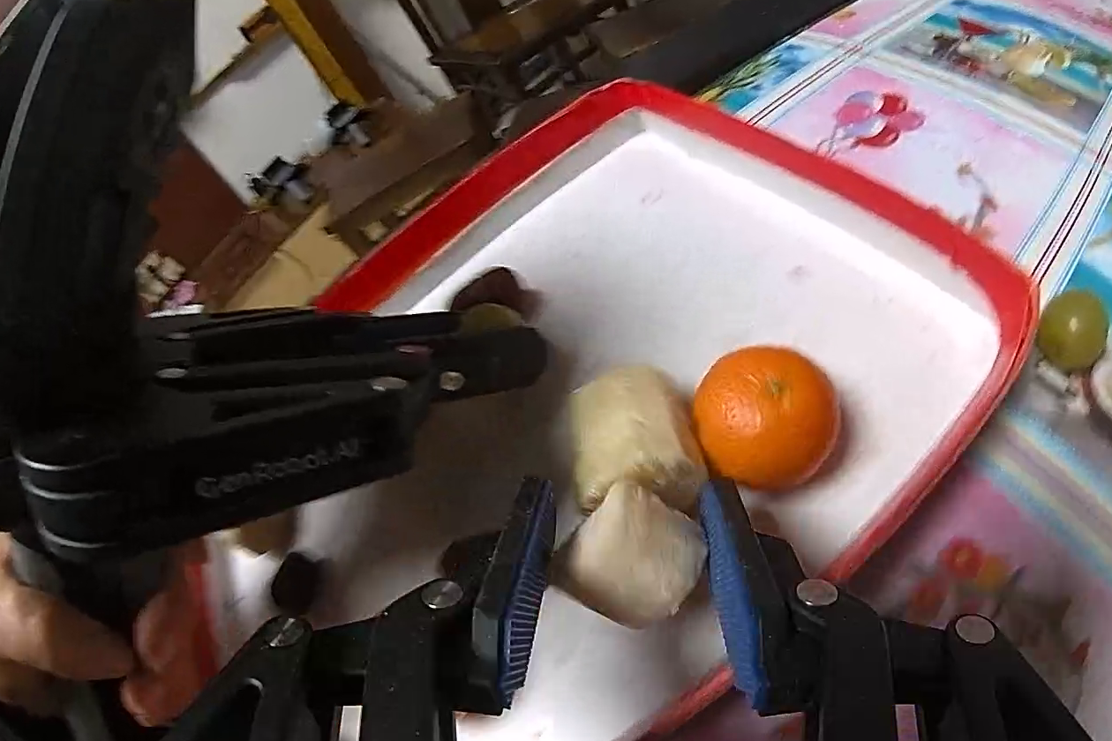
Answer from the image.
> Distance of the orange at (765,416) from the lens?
12.2 centimetres.
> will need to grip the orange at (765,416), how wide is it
3.8 centimetres.
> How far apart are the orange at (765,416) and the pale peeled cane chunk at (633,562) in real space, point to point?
4.5 centimetres.
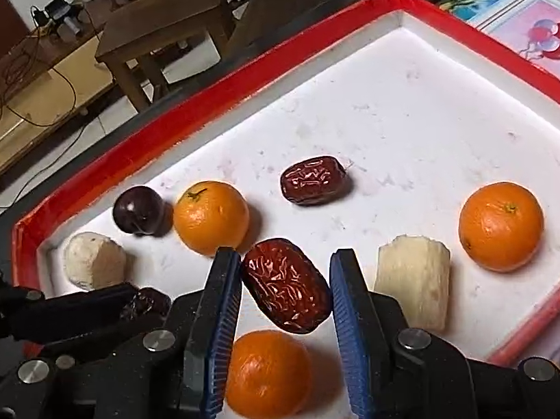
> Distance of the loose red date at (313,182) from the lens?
19.9 centimetres.
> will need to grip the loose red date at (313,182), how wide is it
2.3 centimetres.
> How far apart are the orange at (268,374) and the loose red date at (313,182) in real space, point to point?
9.4 centimetres.
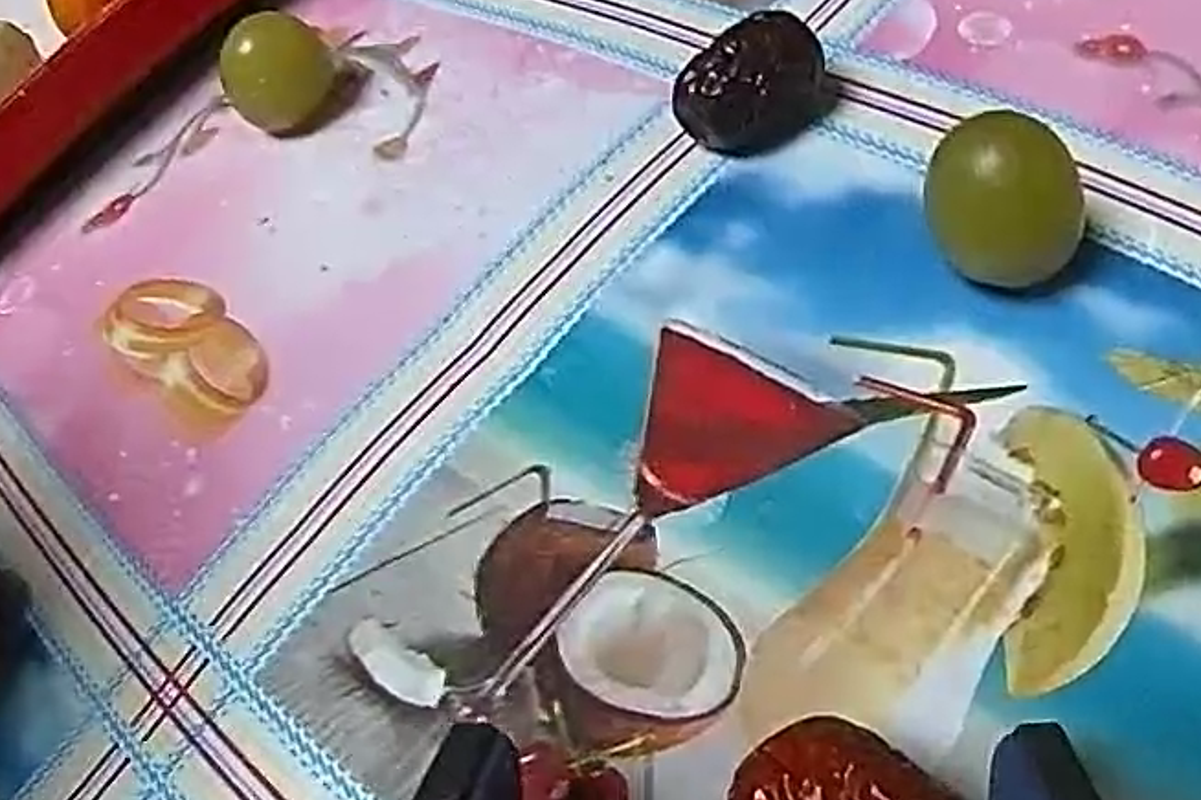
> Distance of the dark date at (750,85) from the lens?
18.0 centimetres.
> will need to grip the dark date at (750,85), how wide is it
2.8 centimetres.
